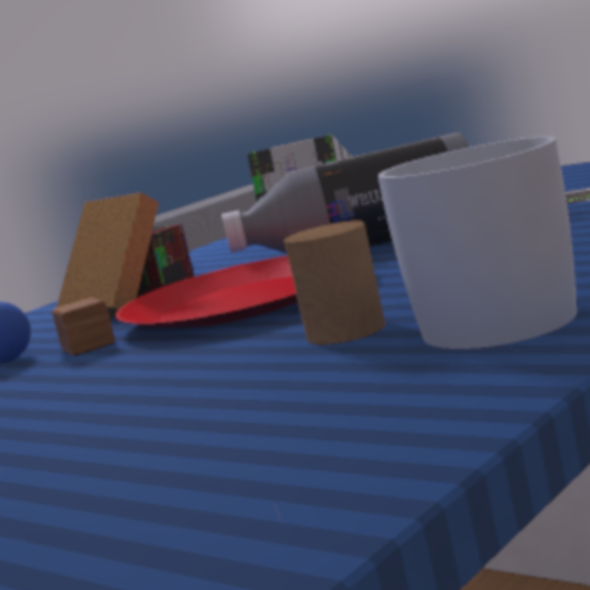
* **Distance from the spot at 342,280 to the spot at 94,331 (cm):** 19.5
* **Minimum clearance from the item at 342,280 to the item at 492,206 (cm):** 2.4
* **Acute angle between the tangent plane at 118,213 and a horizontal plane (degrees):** 53
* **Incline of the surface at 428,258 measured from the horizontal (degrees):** 87
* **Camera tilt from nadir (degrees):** 79
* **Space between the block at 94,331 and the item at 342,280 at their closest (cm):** 15.3
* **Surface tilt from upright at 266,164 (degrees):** 12
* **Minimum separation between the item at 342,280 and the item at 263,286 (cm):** 4.6
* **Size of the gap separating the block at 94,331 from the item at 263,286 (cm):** 0.6
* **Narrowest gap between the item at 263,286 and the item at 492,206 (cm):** 10.7
